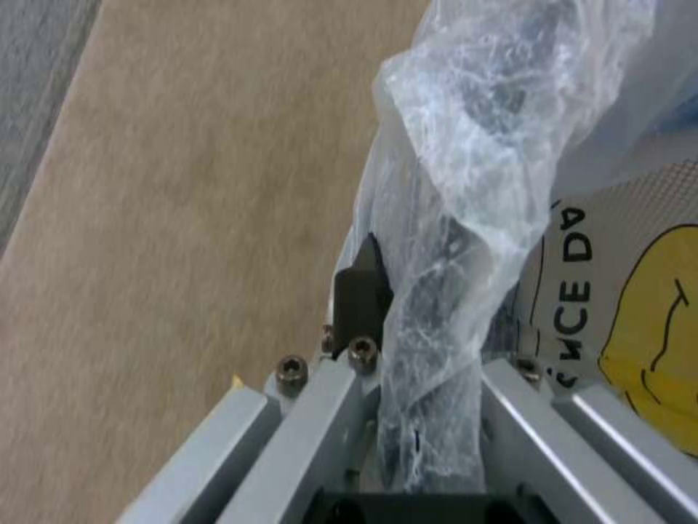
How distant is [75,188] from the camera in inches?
17.47

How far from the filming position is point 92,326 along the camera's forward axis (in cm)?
42.2

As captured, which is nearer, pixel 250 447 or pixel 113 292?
pixel 250 447

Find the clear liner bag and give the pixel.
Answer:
[466, 183]

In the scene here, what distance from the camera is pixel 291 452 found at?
0.071m

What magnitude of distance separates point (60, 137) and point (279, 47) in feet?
0.977

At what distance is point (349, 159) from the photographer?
45.1 centimetres

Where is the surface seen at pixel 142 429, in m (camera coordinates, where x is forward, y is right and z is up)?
(0.409, -0.240, -0.144)

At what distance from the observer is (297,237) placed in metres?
0.438

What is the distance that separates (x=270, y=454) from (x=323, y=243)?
369 mm

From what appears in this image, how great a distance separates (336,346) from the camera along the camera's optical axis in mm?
113

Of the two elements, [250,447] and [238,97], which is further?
[238,97]

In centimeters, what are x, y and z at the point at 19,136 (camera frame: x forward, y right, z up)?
(46.5, -43.8, 12.8)

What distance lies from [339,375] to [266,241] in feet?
1.192

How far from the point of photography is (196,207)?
44.2cm

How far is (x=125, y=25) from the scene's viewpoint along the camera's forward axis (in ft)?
1.560

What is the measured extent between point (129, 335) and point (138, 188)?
137 millimetres
